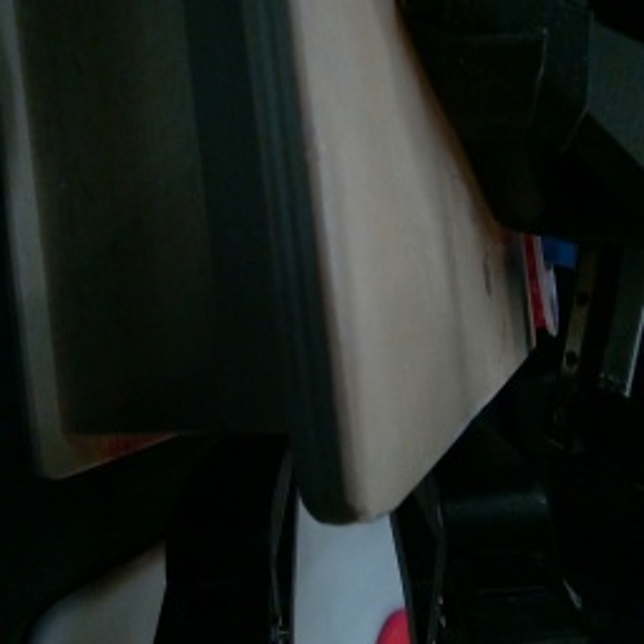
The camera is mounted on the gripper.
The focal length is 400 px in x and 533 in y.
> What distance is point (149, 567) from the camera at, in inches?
5.1
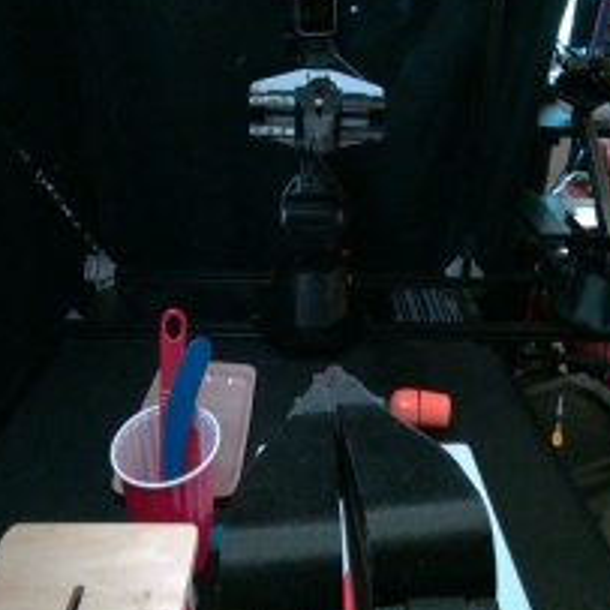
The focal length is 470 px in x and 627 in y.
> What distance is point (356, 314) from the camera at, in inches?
26.6
